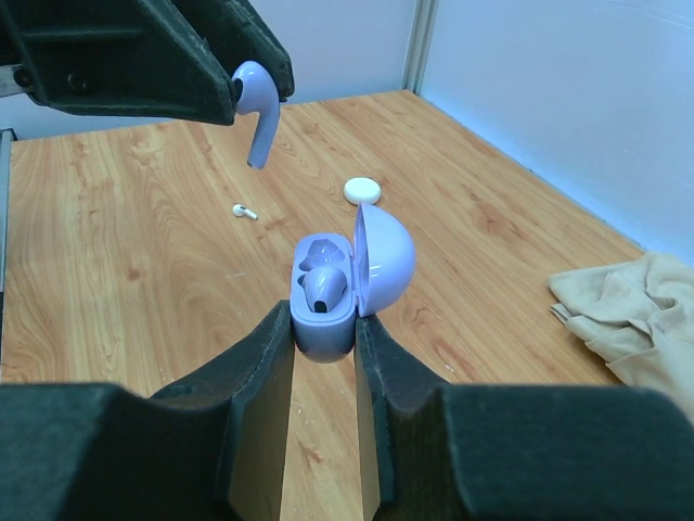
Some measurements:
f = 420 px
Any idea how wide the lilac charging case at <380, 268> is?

4.7 cm

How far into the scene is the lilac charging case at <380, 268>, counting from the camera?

12.1 cm

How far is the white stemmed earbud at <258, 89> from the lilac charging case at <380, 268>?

6.3 cm

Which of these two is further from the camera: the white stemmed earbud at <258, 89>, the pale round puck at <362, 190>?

The pale round puck

